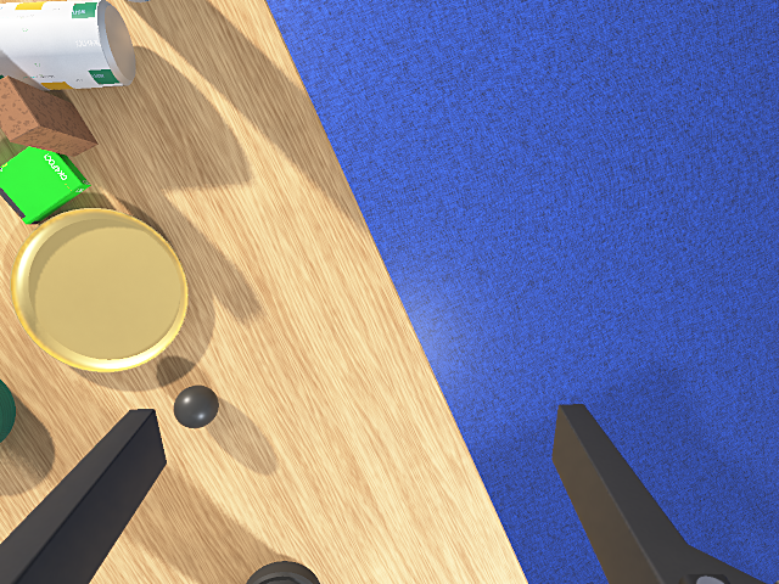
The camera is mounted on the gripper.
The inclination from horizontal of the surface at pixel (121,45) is 90 degrees.
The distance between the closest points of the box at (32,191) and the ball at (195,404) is 21 cm.
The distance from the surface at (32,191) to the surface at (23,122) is 10 cm.
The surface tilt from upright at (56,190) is 90 degrees.
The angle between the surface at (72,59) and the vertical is 55 degrees.
